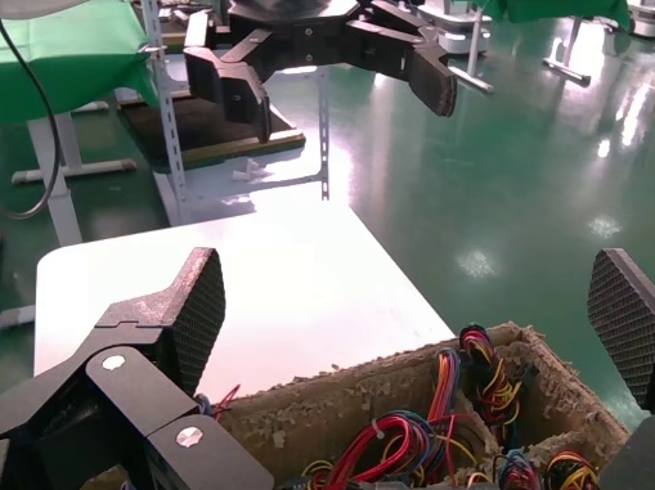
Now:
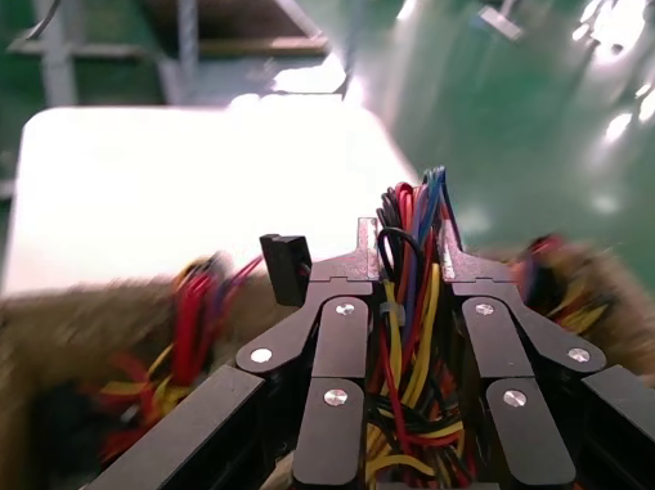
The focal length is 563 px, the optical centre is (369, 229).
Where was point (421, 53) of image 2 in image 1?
[398, 118]
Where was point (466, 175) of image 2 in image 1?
[461, 228]
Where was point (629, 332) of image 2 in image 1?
[559, 392]
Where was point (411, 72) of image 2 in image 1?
[391, 138]
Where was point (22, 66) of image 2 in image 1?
[25, 191]
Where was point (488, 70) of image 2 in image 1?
[464, 123]
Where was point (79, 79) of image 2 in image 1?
[78, 199]
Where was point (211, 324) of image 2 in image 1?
hidden
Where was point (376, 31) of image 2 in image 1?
[352, 107]
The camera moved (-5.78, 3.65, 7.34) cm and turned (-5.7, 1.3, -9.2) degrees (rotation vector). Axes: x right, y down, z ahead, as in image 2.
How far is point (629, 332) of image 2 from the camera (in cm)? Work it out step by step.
Same point in image 1: (559, 392)
Lens distortion: small
With the camera's turn undone = (559, 392) rotated by (5.7, -1.3, 9.2) degrees = (517, 358)
Shift in x = 517 - 629 = -112 px
Pixels from centre = 517 - 369 = 148 px
Depth = (focal length × move right - pixels from centre × move ahead) / shift = (563 × (-5.78) - 148 × 7.34) / (-112) = (-3254.14 - 1086.32) / (-112) = -4340.46 / (-112) = 38.8 cm
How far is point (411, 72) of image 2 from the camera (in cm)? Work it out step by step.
Same point in image 1: (391, 138)
Lens distortion: small
With the camera's turn undone = (391, 138) rotated by (5.7, -1.3, 9.2) degrees = (398, 84)
Shift in x = 398 - 411 = -13 px
Pixels from centre = 398 - 369 = 29 px
Depth = (focal length × move right - pixels from centre × move ahead) / shift = (563 × (-5.78) - 29 × 7.34) / (-13) = (-3254.14 - 212.86) / (-13) = -3467 / (-13) = 266.7 cm
